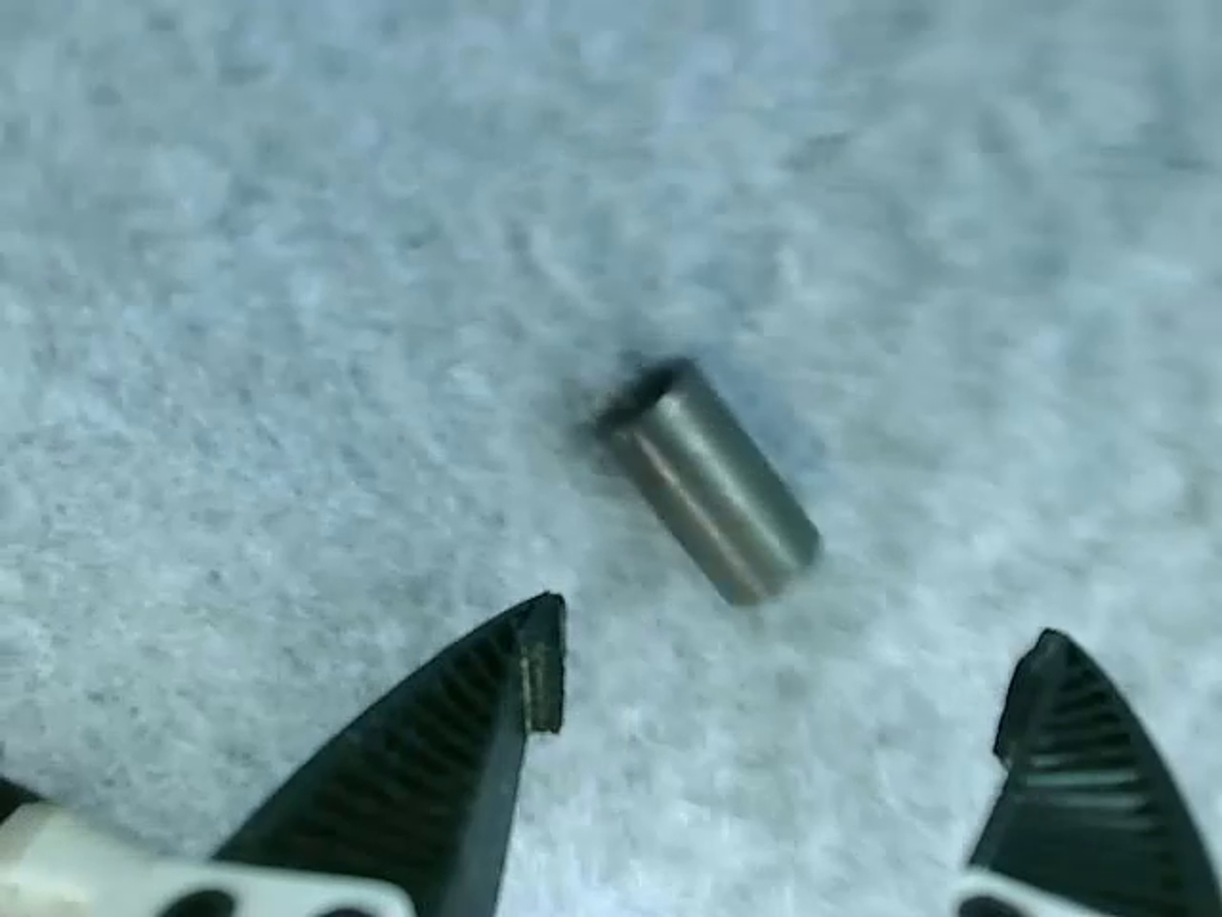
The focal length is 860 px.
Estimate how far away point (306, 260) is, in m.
0.124
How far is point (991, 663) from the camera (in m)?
0.149
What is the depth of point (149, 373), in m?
0.131
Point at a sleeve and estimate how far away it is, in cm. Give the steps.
Position in the image: (711, 476)
Endpoints: (630, 381), (788, 584)
Size in pixels = sqrt((788 - 630)**2 + (584 - 381)**2) = 257 px
Real size ~ 3.8 cm
Distance from the camera = focal length * real size / size in pixels = 860 * 3.8 / 257 = 12.7 cm
